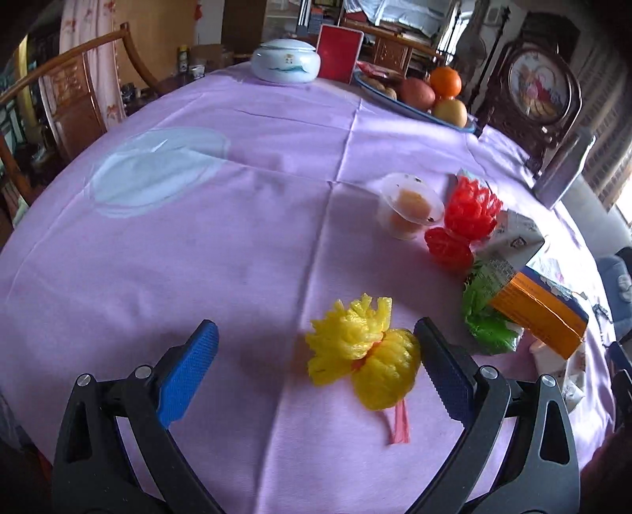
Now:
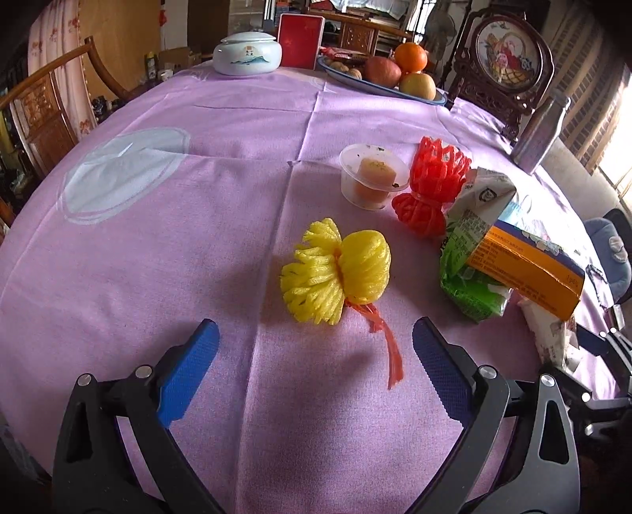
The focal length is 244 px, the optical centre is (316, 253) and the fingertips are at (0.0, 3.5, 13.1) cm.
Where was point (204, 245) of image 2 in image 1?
[240, 258]
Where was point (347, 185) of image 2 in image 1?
[384, 213]
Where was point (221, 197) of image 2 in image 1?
[260, 211]
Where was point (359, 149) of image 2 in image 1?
[398, 178]
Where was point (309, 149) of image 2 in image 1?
[348, 170]
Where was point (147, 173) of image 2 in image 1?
[183, 174]
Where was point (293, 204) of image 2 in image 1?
[332, 227]
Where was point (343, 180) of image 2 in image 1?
[380, 207]
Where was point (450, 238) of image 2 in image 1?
[477, 276]
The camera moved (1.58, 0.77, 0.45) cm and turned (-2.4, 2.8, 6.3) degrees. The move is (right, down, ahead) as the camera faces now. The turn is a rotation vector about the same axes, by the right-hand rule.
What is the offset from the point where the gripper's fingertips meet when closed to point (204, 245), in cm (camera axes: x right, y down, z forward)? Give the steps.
Same point in image 1: (240, 258)
Lens distortion: too large to triangulate
Depth ~ 13.7 cm
Right of the camera ~ -6.9 cm
Down from the camera ~ -0.5 cm
From the fingertips = (right, down, depth) - fingertips = (-6.9, -0.5, 13.7) - (0.0, 3.5, 13.1) = (-6.9, -4.0, 0.6) cm
Between the fingers? no
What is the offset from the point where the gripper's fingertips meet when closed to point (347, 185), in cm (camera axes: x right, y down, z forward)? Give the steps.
Same point in image 1: (384, 213)
Lens distortion: small
Without the rotation = (384, 213) rotated by (2.4, -2.8, -6.3) degrees = (367, 196)
Parallax in x = 367 - 347 = 20 px
Pixels from centre = 367 - 316 = 51 px
Depth = (focal length * move right - pixels from centre * move ahead) / parallax = (244 * 1.58 - 51 * 0.45) / 20 = (385.52 - 22.95) / 20 = 362.57 / 20 = 18.1 cm
Right of the camera ~ 2.4 cm
Down from the camera ~ -5.2 cm
From the fingertips = (right, down, depth) - fingertips = (2.4, -5.2, 18.1) - (0.0, 3.5, 13.1) = (2.4, -8.7, 5.0) cm
Between the fingers? no
